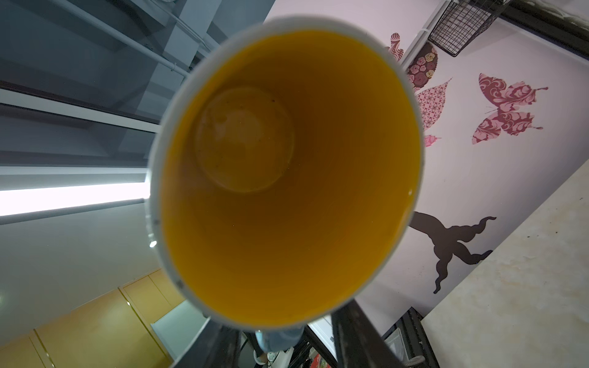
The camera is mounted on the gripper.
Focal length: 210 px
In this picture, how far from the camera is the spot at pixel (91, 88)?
207.2 cm.
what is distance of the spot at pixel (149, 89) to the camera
203.9 cm.
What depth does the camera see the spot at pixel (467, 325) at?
43.3 cm.
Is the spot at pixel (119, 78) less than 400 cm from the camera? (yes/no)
Yes.
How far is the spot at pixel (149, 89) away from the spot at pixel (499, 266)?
260.3 cm.
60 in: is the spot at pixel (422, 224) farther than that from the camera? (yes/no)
No.
